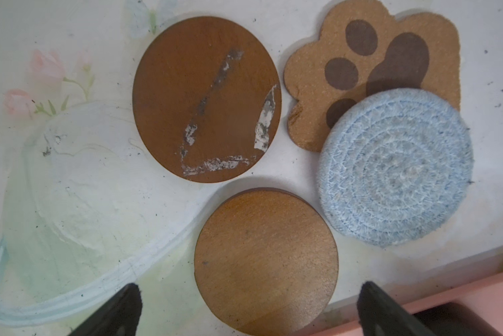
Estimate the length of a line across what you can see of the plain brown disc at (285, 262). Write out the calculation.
True span ≈ 10.9 cm
Opposite edges: (194, 262), (338, 262)
Apparent span = 338 − 194 = 144 px
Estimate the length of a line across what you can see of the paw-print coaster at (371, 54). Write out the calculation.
True span ≈ 11.9 cm
Opposite edges: (287, 89), (458, 38)
Apparent span = √((458 − 287)² + (89 − 38)²) = 178 px
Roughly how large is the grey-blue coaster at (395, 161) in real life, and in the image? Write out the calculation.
True span ≈ 10.7 cm
Opposite edges: (317, 185), (471, 147)
Apparent span = √((471 − 317)² + (185 − 147)²) = 159 px
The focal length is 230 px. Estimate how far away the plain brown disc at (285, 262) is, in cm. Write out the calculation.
Distance = focal length × true span ÷ apparent span = 230 × 10.9 ÷ 144 = 17.4 cm
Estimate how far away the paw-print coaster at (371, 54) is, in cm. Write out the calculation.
Distance = focal length × true span ÷ apparent span = 230 × 11.9 ÷ 178 = 15.4 cm
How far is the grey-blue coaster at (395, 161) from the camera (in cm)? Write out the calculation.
Distance = focal length × true span ÷ apparent span = 230 × 10.7 ÷ 159 = 15.5 cm
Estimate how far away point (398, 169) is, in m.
0.156
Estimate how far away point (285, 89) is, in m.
0.169
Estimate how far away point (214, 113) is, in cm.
16.3
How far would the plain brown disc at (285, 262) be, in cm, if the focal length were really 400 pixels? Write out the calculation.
Distance = focal length × true span ÷ apparent span = 400 × 10.9 ÷ 144 = 30.3 cm
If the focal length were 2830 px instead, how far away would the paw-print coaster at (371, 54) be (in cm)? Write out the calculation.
Distance = focal length × true span ÷ apparent span = 2830 × 11.9 ÷ 178 = 189.2 cm
